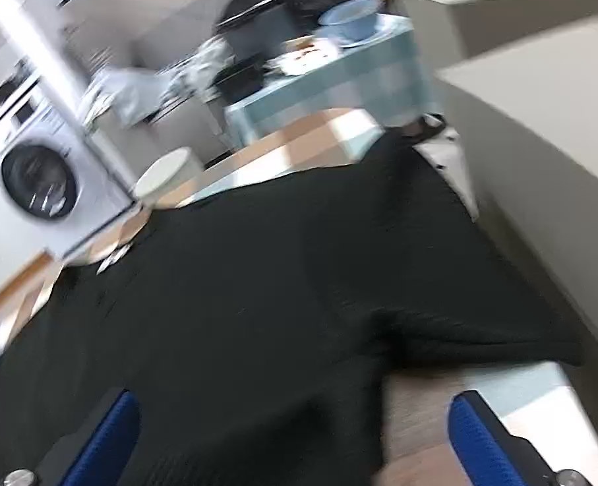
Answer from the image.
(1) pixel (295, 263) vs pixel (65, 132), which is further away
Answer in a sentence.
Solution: Comparing pixel (65, 132) and pixel (295, 263), the more distant object is pixel (65, 132).
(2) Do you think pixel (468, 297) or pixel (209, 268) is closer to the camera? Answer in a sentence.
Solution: Of the two, pixel (468, 297) and pixel (209, 268), the one nearest the camera is pixel (468, 297).
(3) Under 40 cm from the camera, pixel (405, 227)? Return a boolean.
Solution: True
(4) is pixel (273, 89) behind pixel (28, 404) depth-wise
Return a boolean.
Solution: True
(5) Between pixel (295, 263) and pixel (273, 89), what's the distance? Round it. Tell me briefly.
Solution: The estimated distance from pixel (273, 89) to pixel (295, 263) is 90 cm.
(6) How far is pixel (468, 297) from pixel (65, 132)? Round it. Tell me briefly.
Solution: The distance from pixel (468, 297) to pixel (65, 132) is 221 cm.
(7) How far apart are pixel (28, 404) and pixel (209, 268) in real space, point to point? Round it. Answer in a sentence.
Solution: A string stretched from pixel (28, 404) to pixel (209, 268) would measure 25 cm.
